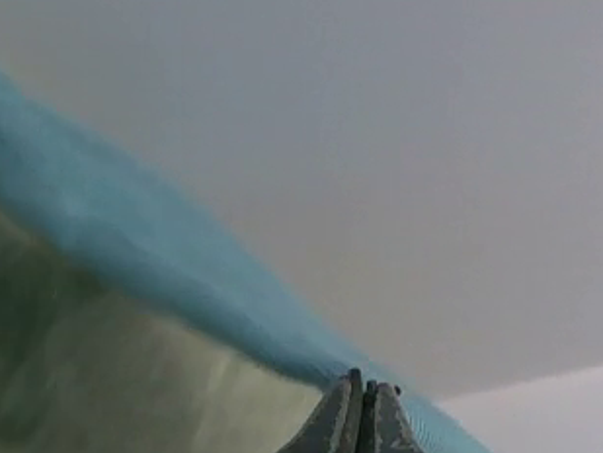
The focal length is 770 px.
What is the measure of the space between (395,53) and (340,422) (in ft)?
1.524

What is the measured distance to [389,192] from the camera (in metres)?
0.671

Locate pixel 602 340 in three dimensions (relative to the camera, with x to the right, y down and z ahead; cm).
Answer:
(37.0, 13.9, 89.6)

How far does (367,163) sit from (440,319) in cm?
28.1

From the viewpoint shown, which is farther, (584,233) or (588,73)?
(584,233)

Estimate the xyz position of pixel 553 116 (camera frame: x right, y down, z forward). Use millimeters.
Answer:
(198, -87, 592)

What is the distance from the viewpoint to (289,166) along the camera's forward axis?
649 millimetres

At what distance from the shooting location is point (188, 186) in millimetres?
674

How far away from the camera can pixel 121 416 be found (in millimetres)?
614

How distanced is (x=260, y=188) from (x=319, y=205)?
5.5 centimetres

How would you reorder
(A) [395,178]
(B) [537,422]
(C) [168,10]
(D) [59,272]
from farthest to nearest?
(B) [537,422], (A) [395,178], (D) [59,272], (C) [168,10]

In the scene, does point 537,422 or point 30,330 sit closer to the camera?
point 30,330

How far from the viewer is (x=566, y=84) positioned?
56.6 centimetres

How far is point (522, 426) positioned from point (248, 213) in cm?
50.1

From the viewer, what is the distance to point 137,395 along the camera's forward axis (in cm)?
63.8

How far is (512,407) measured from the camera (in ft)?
3.214

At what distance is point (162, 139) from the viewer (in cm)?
62.8

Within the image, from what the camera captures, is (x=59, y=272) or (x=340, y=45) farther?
(x=59, y=272)

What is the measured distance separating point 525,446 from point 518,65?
22.67 inches

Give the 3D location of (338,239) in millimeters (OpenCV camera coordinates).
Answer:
(37, 13, 730)

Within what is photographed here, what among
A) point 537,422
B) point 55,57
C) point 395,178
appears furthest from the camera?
point 537,422

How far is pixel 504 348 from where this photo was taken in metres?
0.913

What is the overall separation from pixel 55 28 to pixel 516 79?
0.321 metres
